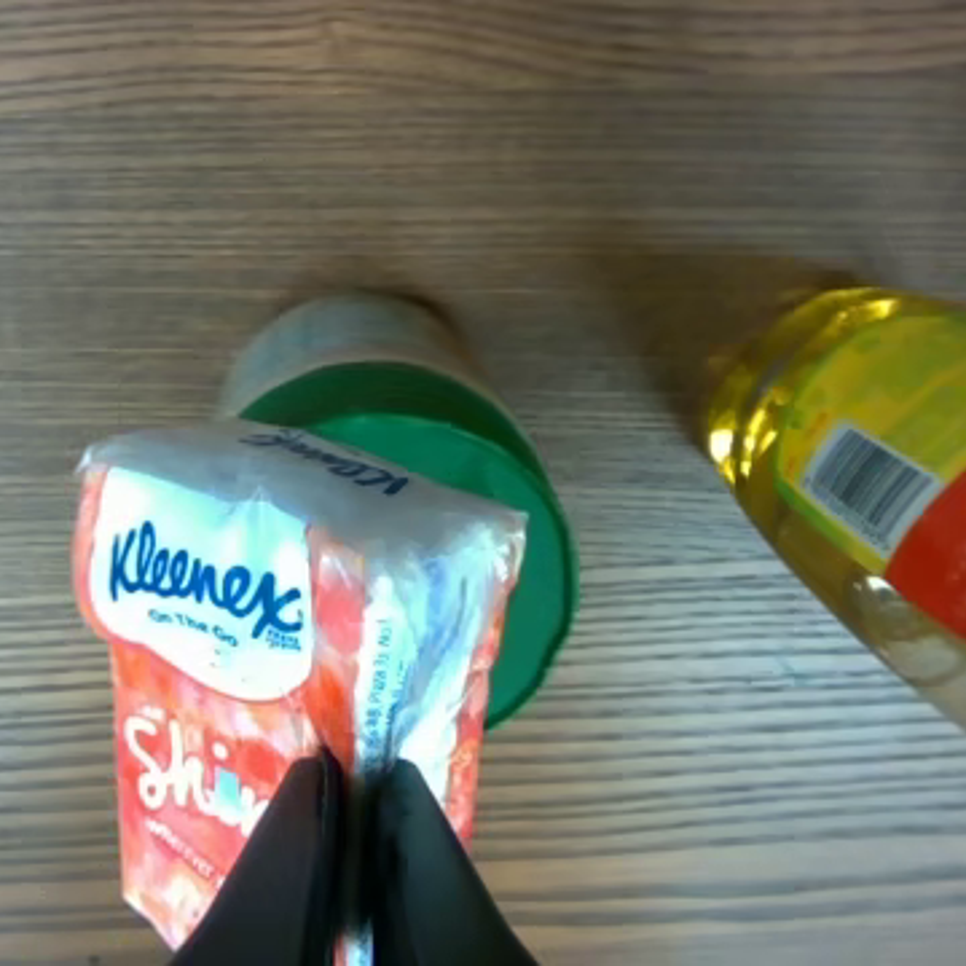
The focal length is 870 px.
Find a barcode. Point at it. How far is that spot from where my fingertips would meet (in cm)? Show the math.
Where the fingertips would meet: at (354, 801), depth ≈ 9.5 cm
Barcode: at (868, 484), depth ≈ 15.6 cm
Ahead = object depth − fingertip depth = 15.6 − 9.5 = 6.1 cm
Right of the fingertips ≈ 9.2 cm
Down from the fingertips ≈ -3.4 cm
Straight-line distance = √(ahead² + right² + down²) = √(6.1² + 9.2² + (-3.4)²) = 11.6 cm
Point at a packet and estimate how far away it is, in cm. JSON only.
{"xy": [296, 575], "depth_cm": 9.3}
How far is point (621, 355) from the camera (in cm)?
21.0
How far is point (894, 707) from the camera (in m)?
0.258
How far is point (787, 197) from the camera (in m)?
0.196
